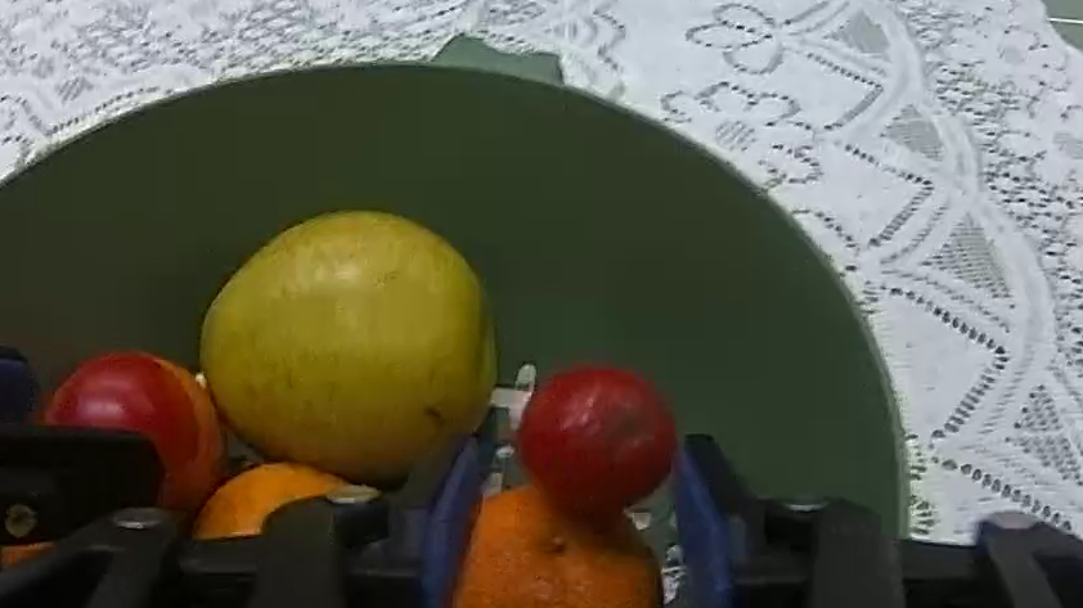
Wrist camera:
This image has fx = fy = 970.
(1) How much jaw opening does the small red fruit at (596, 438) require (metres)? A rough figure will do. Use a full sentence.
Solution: The physical width of the small red fruit at (596, 438) comes out to 0.02 m.
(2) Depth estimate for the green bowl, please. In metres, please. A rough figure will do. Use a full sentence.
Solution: The depth of the green bowl is 0.22 m.
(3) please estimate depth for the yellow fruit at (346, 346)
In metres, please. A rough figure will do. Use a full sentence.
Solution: The yellow fruit at (346, 346) sits 0.20 m from the camera.
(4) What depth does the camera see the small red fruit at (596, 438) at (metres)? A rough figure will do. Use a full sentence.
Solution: The estimated depth of the small red fruit at (596, 438) from the camera is 0.14 m.
